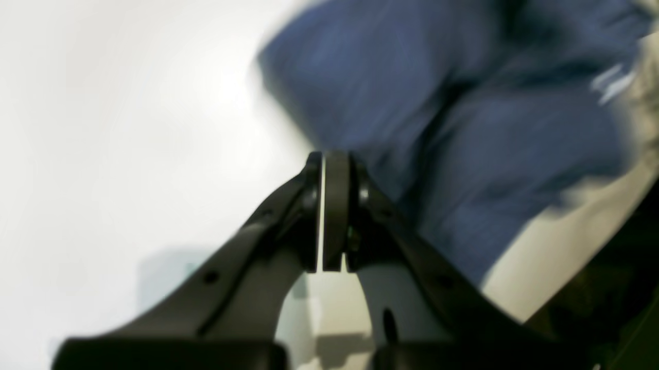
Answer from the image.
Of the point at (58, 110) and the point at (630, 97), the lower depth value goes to the point at (58, 110).
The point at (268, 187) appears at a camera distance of 15.3 centimetres.
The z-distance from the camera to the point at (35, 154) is 12.0 centimetres.
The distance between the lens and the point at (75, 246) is 12.5 centimetres.
